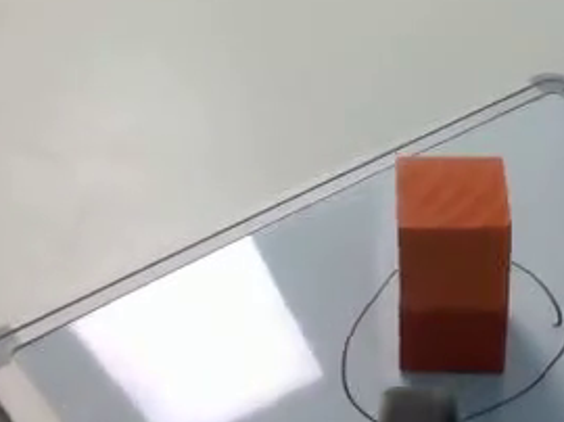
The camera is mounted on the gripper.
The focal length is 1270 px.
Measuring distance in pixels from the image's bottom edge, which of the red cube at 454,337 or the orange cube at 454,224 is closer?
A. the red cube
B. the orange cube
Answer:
A. the red cube
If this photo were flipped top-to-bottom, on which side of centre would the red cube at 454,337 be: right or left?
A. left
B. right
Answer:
B. right
